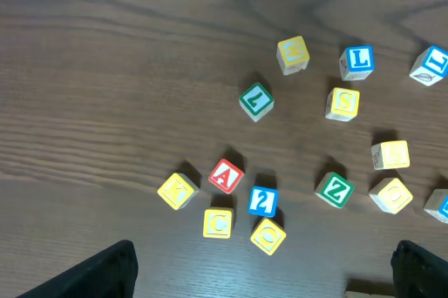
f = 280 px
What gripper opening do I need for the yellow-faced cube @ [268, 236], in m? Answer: Approx. 0.030 m.
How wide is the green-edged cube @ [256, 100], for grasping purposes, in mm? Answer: Approx. 32 mm.
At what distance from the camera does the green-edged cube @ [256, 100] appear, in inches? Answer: Approx. 12.7 in.
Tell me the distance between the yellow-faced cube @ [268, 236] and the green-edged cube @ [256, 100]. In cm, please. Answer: Approx. 15.2 cm.
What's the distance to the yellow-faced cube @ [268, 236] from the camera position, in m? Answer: Approx. 0.308 m.
